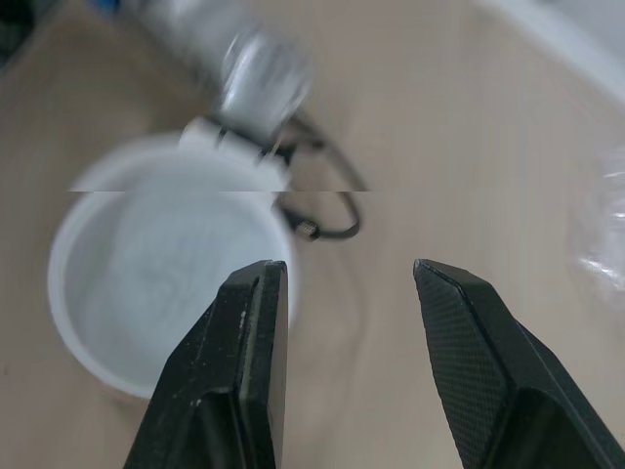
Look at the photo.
true distance the spot at [478, 350] to the spot at [261, 293] (cm): 4
true distance the spot at [204, 354] to the spot at [354, 363] (cm): 23
true distance the spot at [186, 374] to the spot at [495, 395] (cm): 5
nearer item, the spot at [354, 363] vs the spot at [261, 293]: spot at [261, 293]
camera-to-spot at [186, 374] distance (cm): 6
